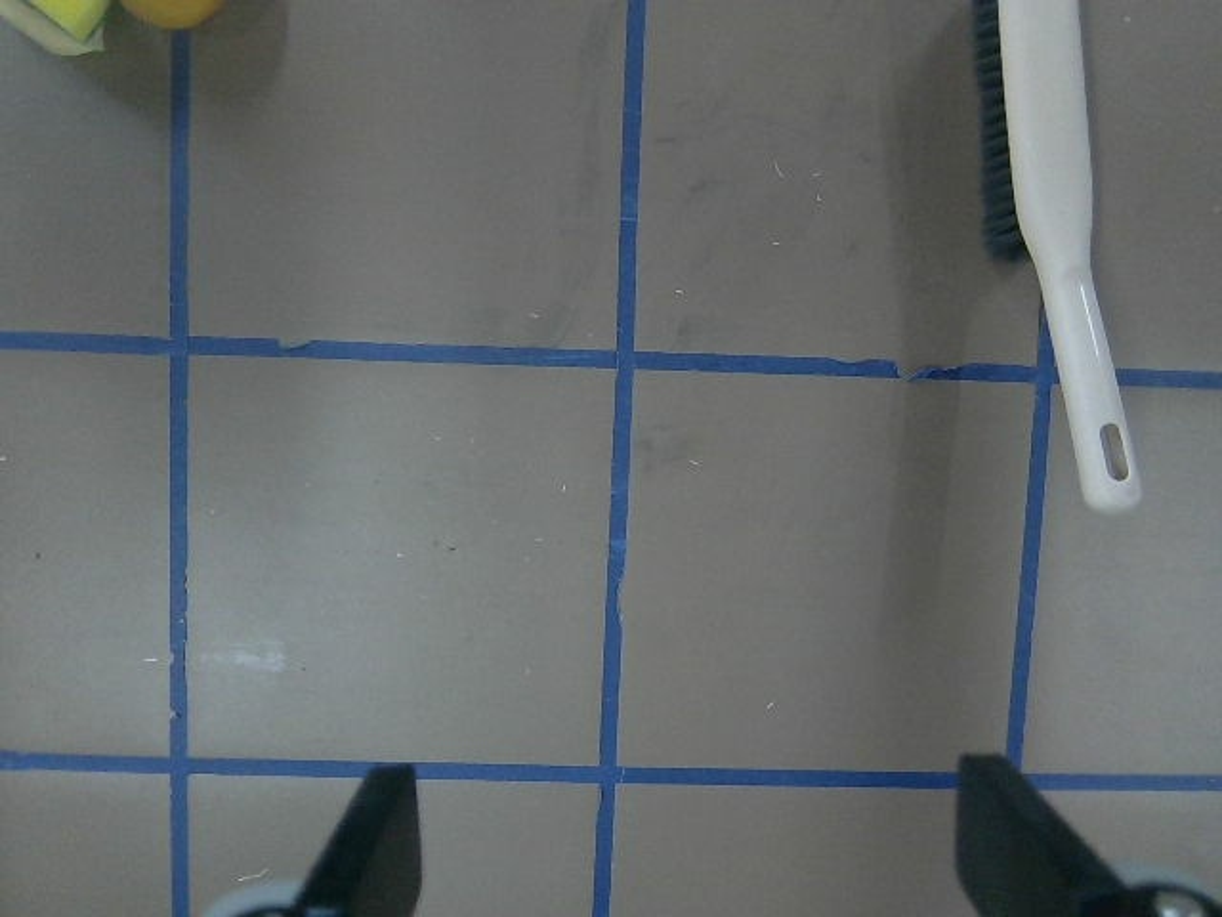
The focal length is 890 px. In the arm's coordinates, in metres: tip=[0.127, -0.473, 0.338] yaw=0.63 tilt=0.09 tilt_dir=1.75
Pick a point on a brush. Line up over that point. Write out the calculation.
Brush: at (1060, 213)
Where the gripper would land: (617, 551)
Error right in the image ≈ 0.218 m
Error up in the image ≈ 0.170 m
Image right, in the arm's axes = (cos(yaw), sin(yaw)) = (cos(0.63), sin(0.63)) = (0.808, 0.589)
Image up, in the arm's axes = (-sin(yaw), cos(yaw)) = (-0.589, 0.808)
Move = error right × image right + error up × image up = 0.218 × (0.808, 0.589) + 0.170 × (-0.589, 0.808) = (0.076, 0.266) m
New position = tip + move = (0.127, -0.473) + (0.076, 0.266) = (0.203, -0.207) m
Distance to move = √(0.076² + 0.266²) = 0.277 m
Lined up already (within 0.02 m)? 0.277 ≥ 0.02, so no
